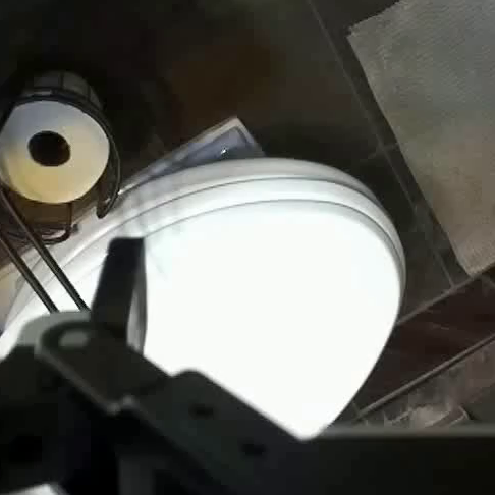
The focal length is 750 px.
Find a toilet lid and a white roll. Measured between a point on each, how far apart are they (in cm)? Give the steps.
Toilet lid: at (274, 255), depth ≈ 79.8 cm
White roll: at (53, 143), depth ≈ 87.6 cm
Gap in the image plane ≈ 28.1 cm
Depth gap = 87.6 − 79.8 = 7.8 cm
Distance = √(gap in the image plane² + depth gap²) = √(28.1² + 7.8²) = 29.2 cm
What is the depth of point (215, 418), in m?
0.09
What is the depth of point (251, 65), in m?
1.15
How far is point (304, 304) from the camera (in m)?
0.82
